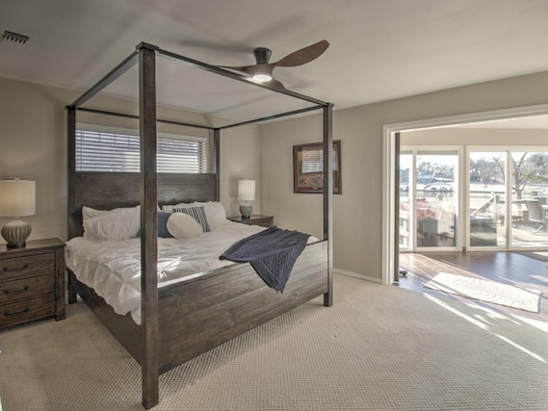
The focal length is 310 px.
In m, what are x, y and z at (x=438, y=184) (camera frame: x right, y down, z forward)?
(3.26, -0.42, 6.04)

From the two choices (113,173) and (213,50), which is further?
(113,173)

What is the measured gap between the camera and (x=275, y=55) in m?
2.52

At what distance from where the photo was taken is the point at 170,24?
206 cm

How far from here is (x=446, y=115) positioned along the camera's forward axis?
3.44 m

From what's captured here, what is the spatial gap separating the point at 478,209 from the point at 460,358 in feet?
15.3

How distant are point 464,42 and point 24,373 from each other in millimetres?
3999

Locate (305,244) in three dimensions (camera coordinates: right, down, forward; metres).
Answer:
(0.32, 0.40, 3.09)

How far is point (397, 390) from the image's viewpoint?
1998 mm

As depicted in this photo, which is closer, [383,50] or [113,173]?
[383,50]

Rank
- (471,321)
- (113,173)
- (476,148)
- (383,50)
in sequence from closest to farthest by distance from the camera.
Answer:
1. (383,50)
2. (471,321)
3. (113,173)
4. (476,148)

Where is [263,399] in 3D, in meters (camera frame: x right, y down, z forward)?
(-0.07, 1.22, 1.92)

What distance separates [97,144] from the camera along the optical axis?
3.67 m

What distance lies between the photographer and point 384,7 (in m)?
1.84

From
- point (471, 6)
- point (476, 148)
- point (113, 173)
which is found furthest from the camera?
point (476, 148)

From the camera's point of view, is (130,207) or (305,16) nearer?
(305,16)

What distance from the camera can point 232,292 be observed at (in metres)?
2.35

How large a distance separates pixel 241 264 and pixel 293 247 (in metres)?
0.64

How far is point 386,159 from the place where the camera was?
3987 mm

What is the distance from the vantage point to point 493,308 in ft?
10.7

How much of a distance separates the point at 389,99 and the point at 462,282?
262cm

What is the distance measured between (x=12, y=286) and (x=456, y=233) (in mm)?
6697

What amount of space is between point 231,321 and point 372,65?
2.50 m
